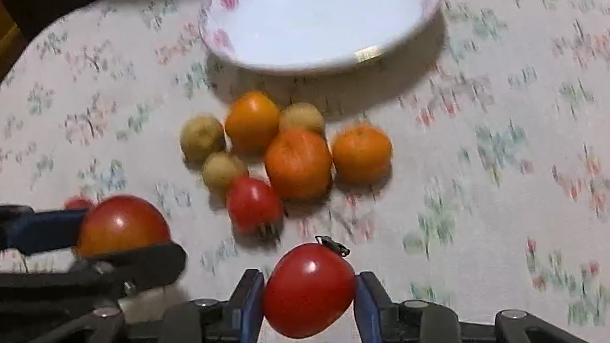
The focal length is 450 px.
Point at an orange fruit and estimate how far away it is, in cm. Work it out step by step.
Position in the image: (297, 159)
Opposite edges: (298, 129), (298, 198)
Size in the image = 198 − 129 = 69 px
Actual size ≈ 3.7 cm
Depth = focal length × actual size / size in the image = 450 × 3.7 / 69 = 24.1 cm
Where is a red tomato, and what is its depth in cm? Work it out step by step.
Position in the image: (311, 288)
Opposite edges: (269, 322), (344, 259)
Size in the image = √((344 − 269)² + (322 − 259)²) = 98 px
Actual size ≈ 3.1 cm
Depth = focal length × actual size / size in the image = 450 × 3.1 / 98 = 14.2 cm
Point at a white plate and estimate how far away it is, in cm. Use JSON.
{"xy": [325, 0], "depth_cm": 34.4}
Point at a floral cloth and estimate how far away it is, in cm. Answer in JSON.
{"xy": [570, 178], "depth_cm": 21.8}
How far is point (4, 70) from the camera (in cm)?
79.4
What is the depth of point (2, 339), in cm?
8.7
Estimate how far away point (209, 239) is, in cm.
24.9
